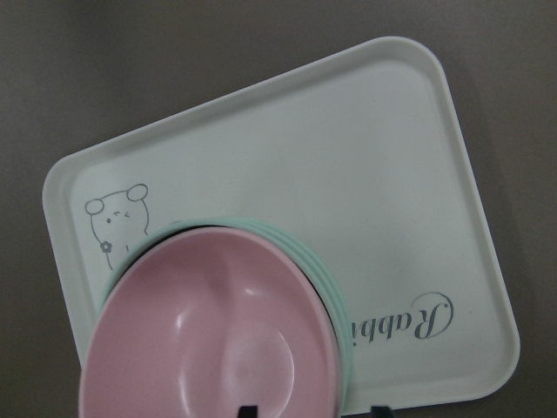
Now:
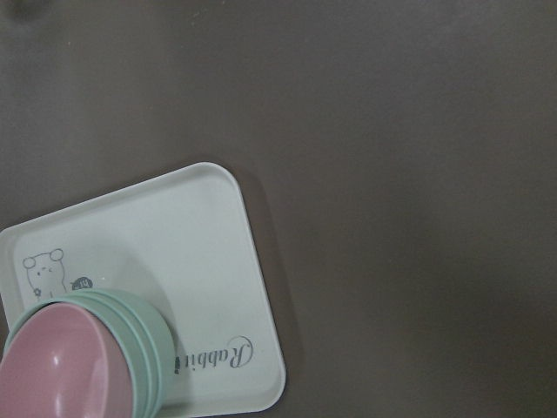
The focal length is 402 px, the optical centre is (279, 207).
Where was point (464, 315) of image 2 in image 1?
out of view
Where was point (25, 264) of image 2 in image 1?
[88, 209]
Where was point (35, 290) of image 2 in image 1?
[102, 244]
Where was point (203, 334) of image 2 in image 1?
[370, 293]
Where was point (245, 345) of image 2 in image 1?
[441, 305]
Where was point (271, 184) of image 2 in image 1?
[490, 67]
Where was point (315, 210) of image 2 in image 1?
out of view
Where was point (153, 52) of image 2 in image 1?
out of view
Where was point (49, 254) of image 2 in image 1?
[125, 193]
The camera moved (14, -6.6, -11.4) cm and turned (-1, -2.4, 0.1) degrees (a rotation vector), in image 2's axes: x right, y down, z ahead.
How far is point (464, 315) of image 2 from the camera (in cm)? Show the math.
Same point in image 1: out of view, so can't triangulate
Estimated depth ≈ 29.9 cm
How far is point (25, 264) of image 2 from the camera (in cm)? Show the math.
Same point in image 1: (88, 209)
Lens distortion: small
With the camera's turn undone = (88, 209) rotated by (1, 2.4, -0.1) degrees = (108, 202)
Disparity in x = 108 - 25 = 83 px
Pixels from centre = 108 - 279 = -171 px
Depth = (focal length × move right - pixels from centre × move ahead) / disparity = (402 × 14 - (-171) × (-11.4)) / 83 = (5628 - 1949.4) / 83 = 3678.6 / 83 = 44.3 cm
